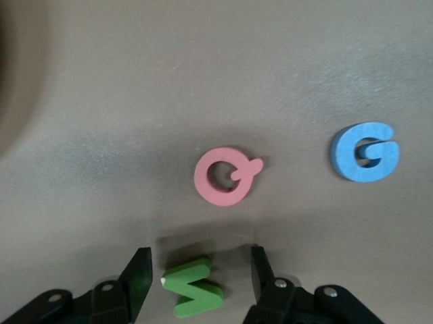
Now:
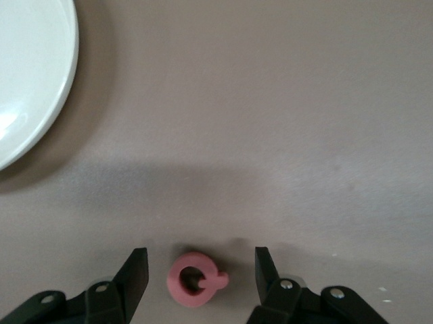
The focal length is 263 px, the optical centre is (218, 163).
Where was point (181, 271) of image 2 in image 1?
[208, 172]
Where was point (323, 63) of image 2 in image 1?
out of view
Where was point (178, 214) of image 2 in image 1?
[181, 113]
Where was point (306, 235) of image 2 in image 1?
[337, 79]
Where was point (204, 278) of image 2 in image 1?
[236, 169]
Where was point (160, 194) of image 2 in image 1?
[152, 98]
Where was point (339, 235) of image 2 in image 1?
[376, 65]
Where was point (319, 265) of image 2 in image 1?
[362, 108]
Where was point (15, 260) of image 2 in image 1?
[35, 226]
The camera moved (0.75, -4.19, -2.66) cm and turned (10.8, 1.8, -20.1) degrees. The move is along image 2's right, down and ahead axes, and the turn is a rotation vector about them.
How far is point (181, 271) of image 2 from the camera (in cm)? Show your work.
Match in image 1: (208, 172)
Lens distortion: small
With the camera's turn undone = (208, 172) rotated by (-10.8, -1.8, 20.1) degrees = (188, 216)
Shift in y = 216 - 271 = -55 px
Pixels from centre = 216 - 163 = 53 px
Depth = (focal length · move down - pixels from centre · move ahead) / shift = (263 · (-4.19) - 53 · (-2.66)) / (-55) = (-1101.97 - (-140.98)) / (-55) = -960.99 / (-55) = 17.5 cm
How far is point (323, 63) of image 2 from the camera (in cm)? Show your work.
Match in image 1: out of view, so can't triangulate
Depth ≈ 17.9 cm
